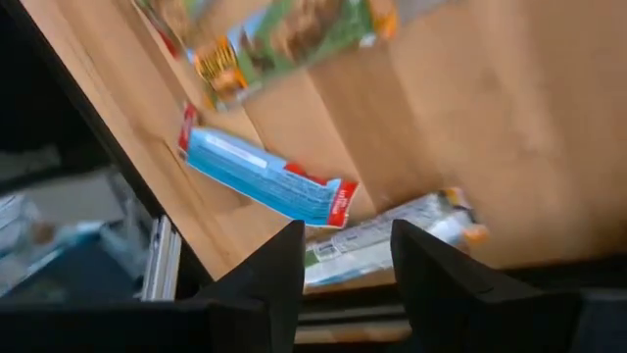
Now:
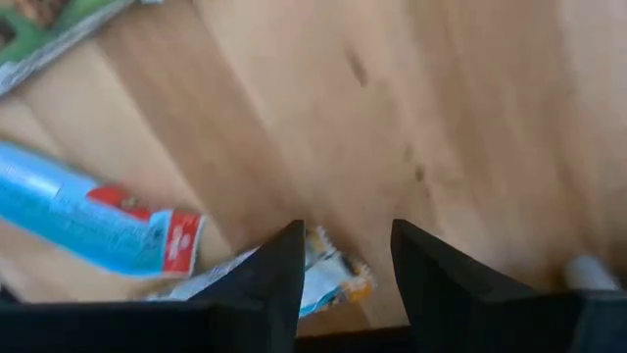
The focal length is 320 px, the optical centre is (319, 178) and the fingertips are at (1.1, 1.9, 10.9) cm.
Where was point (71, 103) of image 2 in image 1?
[279, 110]
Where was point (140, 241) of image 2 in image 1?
[319, 199]
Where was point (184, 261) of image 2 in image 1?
[341, 216]
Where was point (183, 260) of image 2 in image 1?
[340, 215]
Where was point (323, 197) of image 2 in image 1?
[453, 170]
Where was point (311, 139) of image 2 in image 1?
[450, 130]
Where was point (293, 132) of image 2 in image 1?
[438, 125]
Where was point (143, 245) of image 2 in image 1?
[321, 201]
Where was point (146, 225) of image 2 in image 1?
[324, 188]
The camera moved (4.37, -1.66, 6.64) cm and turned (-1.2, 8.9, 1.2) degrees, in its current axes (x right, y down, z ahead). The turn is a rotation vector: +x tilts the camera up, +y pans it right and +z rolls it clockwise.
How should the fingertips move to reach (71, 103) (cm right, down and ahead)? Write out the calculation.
In image 1: (279, 110)
Lens distortion: small
With the camera's turn undone = (279, 110) rotated by (1.2, -8.9, -1.2) degrees = (225, 102)
Shift in x = 225 - 71 = 154 px
Pixels from centre = 225 - 319 = -94 px
Depth = (focal length · move right - pixels from centre · move ahead) / shift = (320 · 4.37 - (-94) · 6.64) / 154 = (1398.4 - (-624.16)) / 154 = 2022.56 / 154 = 13.1 cm
Right of the camera ≈ -10.3 cm
Down from the camera ≈ -3.1 cm
From the fingertips = (right, down, depth) - fingertips = (-10.3, -3.1, 13.1) - (1.1, 1.9, 10.9) = (-11.4, -5.0, 2.2) cm
Between the fingers? no
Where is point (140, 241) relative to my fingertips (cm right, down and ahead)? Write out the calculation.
In image 1: (319, 199)
Lens distortion: small
With the camera's turn undone = (319, 199) rotated by (1.2, -8.9, -1.2) degrees = (269, 193)
Shift in x = 269 - 140 = 129 px
Pixels from centre = 269 - 319 = -50 px
Depth = (focal length · move right - pixels from centre · move ahead) / shift = (320 · 4.37 - (-50) · 6.64) / 129 = (1398.4 - (-332)) / 129 = 1730.4 / 129 = 13.4 cm
Right of the camera = (x - centre x) · depth / focal length = (140 - 319) · 13.4 / 320 = -7.5 cm
Down from the camera = (y - centre y) · depth / focal length = (241 - 178) · 13.4 / 320 = 2.6 cm
From the fingertips = (right, down, depth) - fingertips = (-7.5, 2.6, 13.4) - (1.1, 1.9, 10.9) = (-8.6, 0.7, 2.5) cm
Between the fingers? no
